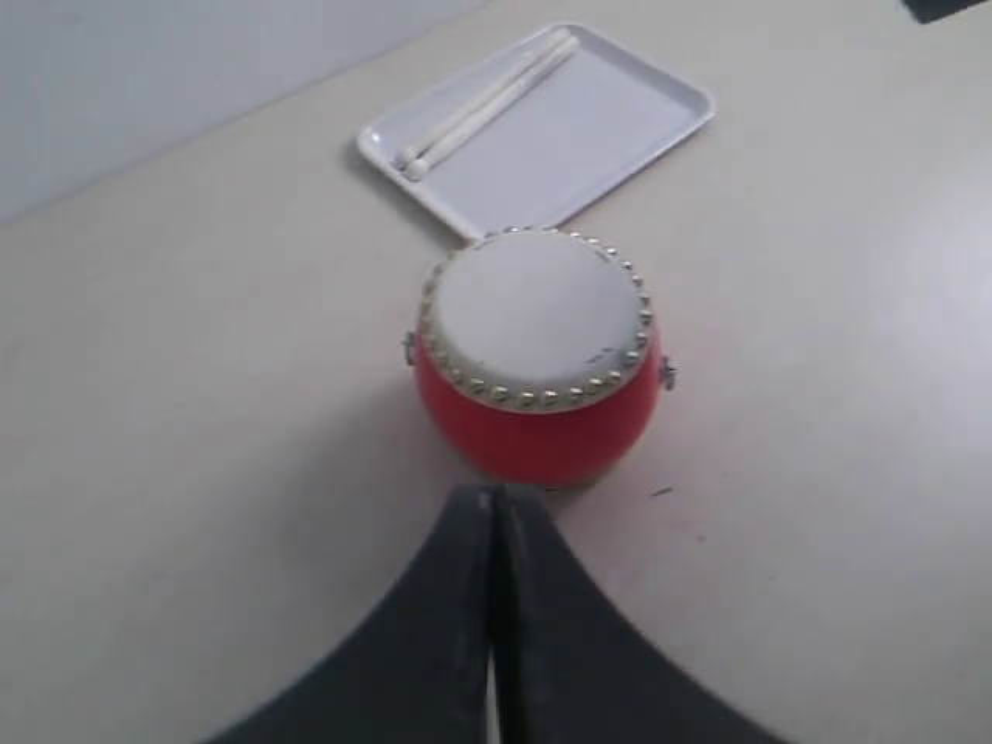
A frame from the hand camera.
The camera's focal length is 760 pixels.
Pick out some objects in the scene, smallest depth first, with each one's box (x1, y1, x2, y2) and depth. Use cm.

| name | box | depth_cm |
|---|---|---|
| red drum | [408, 228, 674, 487] | 37.2 |
| white drumstick | [406, 37, 580, 181] | 62.9 |
| white tray | [358, 23, 715, 239] | 63.9 |
| white drumstick | [395, 28, 570, 169] | 68.5 |

